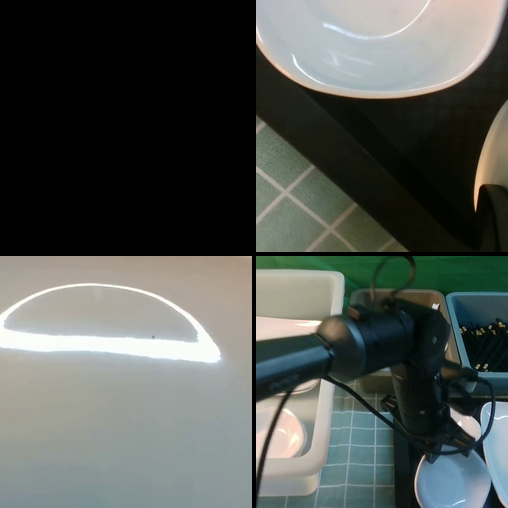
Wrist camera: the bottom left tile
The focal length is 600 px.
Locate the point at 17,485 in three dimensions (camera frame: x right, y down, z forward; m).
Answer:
(-0.062, 0.060, 0.339)

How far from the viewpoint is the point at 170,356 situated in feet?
1.181

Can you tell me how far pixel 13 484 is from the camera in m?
0.339

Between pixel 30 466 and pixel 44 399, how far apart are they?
0.040 m

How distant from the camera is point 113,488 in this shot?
0.346 meters

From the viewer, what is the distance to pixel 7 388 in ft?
1.135

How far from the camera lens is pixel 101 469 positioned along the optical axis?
1.137ft

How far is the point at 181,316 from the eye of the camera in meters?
0.362

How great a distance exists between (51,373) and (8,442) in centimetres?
4.7

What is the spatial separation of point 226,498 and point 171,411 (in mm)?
59

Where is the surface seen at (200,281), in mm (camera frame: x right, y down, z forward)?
(42, -57, 360)

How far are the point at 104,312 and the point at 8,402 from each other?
7.8 cm

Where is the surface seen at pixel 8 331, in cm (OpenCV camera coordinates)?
(-6.9, -3.0, 35.0)

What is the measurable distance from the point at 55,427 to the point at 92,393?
2.9cm

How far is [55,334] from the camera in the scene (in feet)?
1.159

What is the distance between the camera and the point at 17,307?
0.351 meters

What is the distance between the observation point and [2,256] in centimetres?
34.6

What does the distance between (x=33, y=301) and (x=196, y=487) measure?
0.144 m
